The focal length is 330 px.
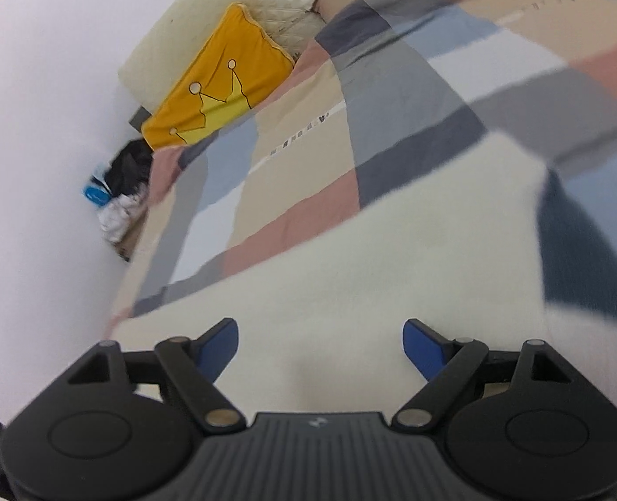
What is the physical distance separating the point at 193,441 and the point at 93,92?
5.672 ft

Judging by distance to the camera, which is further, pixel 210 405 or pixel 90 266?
pixel 90 266

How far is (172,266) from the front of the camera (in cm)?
61.5

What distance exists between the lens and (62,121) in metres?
1.249

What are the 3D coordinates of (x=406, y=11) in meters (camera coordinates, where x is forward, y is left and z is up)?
(0.571, -0.218, 0.549)

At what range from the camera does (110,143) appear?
141.7 cm

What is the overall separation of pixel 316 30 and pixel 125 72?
0.816 metres

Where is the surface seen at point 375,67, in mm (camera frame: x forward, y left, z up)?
(554, -127, 357)

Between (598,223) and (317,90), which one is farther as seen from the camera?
(317,90)

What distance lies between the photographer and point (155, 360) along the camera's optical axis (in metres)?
0.084

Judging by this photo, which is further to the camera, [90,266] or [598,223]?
[90,266]

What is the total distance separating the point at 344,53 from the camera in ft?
2.162

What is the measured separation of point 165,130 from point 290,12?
0.621 metres

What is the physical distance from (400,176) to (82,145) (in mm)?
1703

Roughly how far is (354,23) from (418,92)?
395 millimetres

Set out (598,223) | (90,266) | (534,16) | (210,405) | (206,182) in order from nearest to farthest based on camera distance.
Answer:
(210,405), (598,223), (534,16), (206,182), (90,266)

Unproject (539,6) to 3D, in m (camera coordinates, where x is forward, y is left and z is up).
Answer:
(0.344, -0.413, 0.443)

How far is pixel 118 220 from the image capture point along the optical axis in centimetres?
121.9

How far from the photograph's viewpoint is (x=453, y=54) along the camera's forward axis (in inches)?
16.58

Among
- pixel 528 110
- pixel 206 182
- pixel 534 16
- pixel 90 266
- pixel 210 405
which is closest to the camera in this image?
pixel 210 405

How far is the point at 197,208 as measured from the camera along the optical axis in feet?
2.325

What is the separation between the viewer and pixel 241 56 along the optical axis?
88.6 cm

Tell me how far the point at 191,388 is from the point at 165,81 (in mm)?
1342
